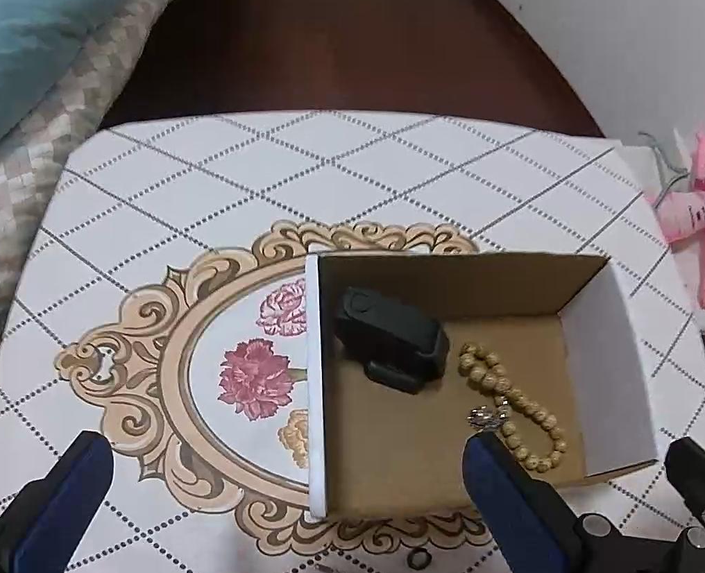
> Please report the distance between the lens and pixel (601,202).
About 34.5 centimeters.
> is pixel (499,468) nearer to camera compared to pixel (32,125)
Yes.
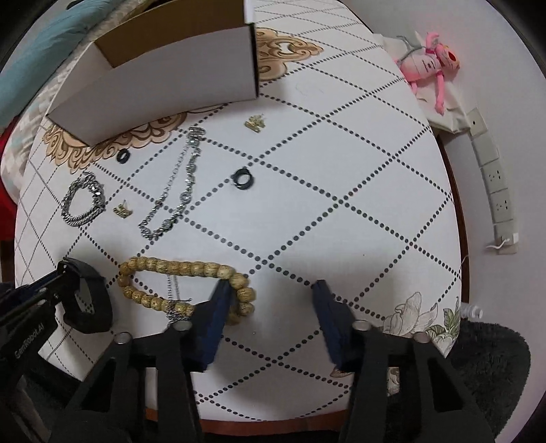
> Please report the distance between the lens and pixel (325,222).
About 13.2 centimeters.
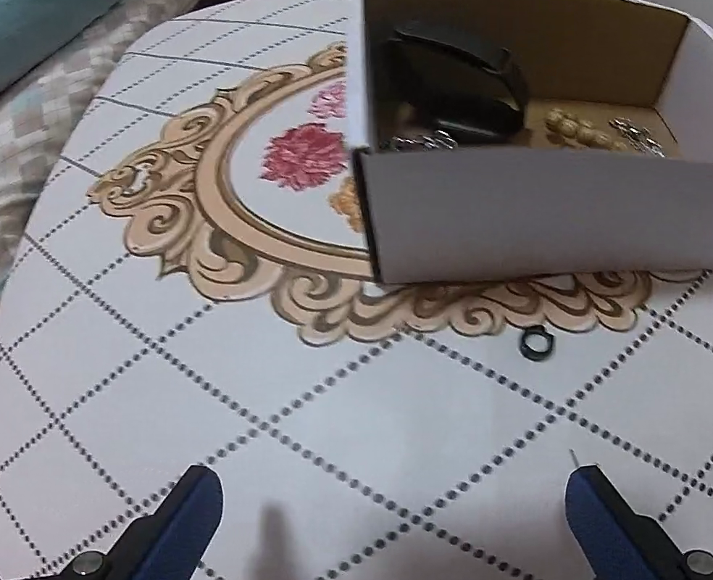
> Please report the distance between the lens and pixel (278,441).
About 15.1 centimeters.
